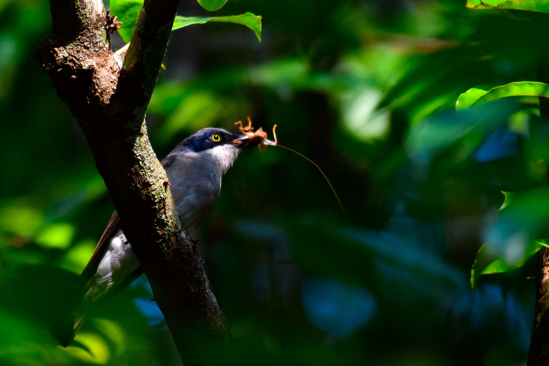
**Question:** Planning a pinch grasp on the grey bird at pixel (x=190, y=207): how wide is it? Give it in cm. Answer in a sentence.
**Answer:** A grasp on the grey bird at pixel (x=190, y=207) requires a jaw opening of about 4.8 centimeters.

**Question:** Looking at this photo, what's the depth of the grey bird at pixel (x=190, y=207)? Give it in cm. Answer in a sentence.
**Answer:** The scene depth at the grey bird at pixel (x=190, y=207) is 40.9 centimeters.

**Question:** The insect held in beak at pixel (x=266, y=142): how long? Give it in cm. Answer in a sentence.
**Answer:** From one end to the other, the insect held in beak at pixel (x=266, y=142) is roughly 9.5 centimeters.

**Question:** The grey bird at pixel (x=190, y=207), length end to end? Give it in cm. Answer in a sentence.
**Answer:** The actual length of the grey bird at pixel (x=190, y=207) is close to 16.6 centimeters.

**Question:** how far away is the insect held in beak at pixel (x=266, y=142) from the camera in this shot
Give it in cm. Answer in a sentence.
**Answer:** The range from the camera to the insect held in beak at pixel (x=266, y=142) is 42.1 centimeters.

